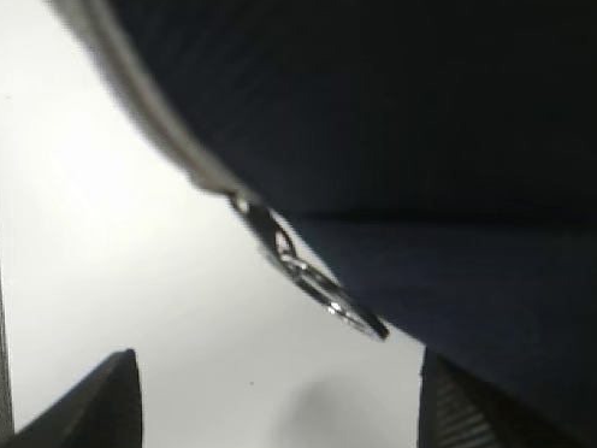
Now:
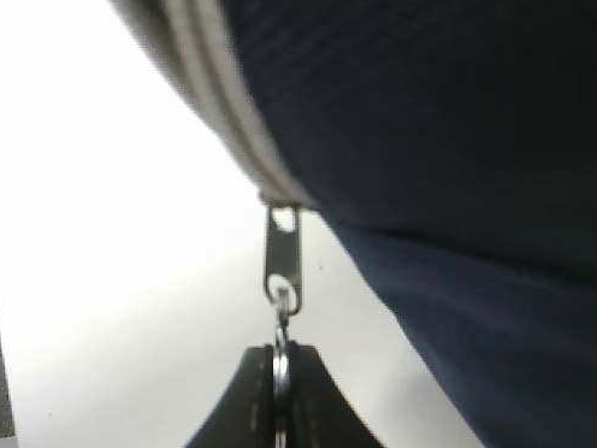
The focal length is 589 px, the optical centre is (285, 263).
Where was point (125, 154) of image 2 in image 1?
[139, 142]
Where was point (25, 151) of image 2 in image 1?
[41, 142]
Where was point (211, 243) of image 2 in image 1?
[222, 231]
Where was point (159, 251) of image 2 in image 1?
[168, 239]
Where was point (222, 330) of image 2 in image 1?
[230, 322]
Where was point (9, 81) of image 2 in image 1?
[29, 74]
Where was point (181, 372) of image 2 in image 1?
[185, 368]
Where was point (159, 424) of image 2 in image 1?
[160, 423]
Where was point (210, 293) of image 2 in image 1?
[219, 283]
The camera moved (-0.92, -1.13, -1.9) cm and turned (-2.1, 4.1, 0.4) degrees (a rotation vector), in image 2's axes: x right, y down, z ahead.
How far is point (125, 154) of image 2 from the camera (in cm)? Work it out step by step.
Same point in image 1: (139, 142)
Lens distortion: small
Corrected for the turn = (139, 142) rotated by (2.1, -4.1, -0.4) degrees = (91, 118)
Parallax in y = 118 - 154 = -36 px
Pixels from centre = 118 - 263 = -145 px
Depth = (focal length × move down - pixels from centre × move ahead) / parallax = (589 × (-1.13) - (-145) × (-1.9)) / (-36) = (-665.57 - 275.5) / (-36) = -941.07 / (-36) = 26.1 cm
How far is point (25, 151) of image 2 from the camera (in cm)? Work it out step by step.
Same point in image 1: (41, 142)
Lens distortion: small
Corrected for the turn = (41, 142) rotated by (2.1, -4.1, -0.4) degrees = (-13, 117)
Parallax in x = -13 - 25 = -38 px
Pixels from centre = -13 - 285 = -298 px
Depth = (focal length × move right - pixels from centre × move ahead) / parallax = (589 × (-0.92) - (-298) × (-1.9)) / (-38) = (-541.88 - 566.2) / (-38) = -1108.08 / (-38) = 29.2 cm
